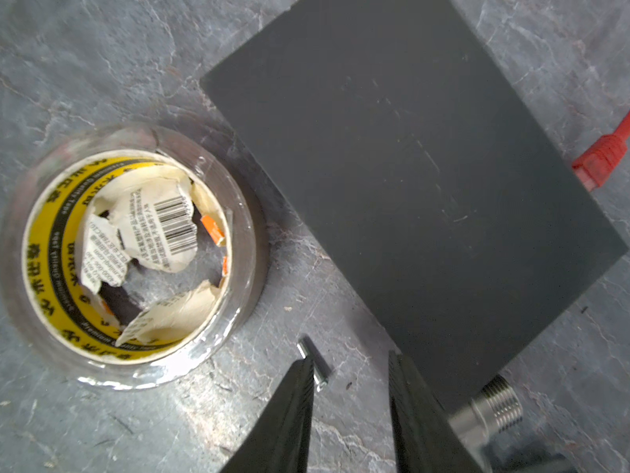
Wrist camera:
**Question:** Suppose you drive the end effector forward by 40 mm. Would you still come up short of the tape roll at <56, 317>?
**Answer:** No.

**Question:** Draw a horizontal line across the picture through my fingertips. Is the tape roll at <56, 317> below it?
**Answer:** No.

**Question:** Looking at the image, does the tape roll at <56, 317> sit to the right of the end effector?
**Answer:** No.

